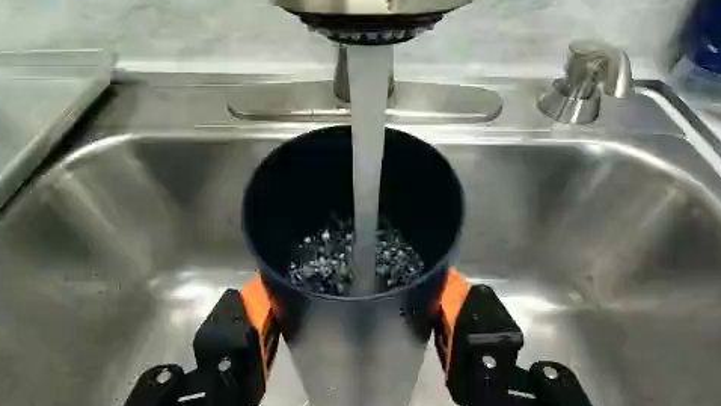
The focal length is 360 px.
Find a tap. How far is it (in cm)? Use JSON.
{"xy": [599, 65], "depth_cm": 28.4}
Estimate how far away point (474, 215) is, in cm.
36.8
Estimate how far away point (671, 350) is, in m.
0.291
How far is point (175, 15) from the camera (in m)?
0.370
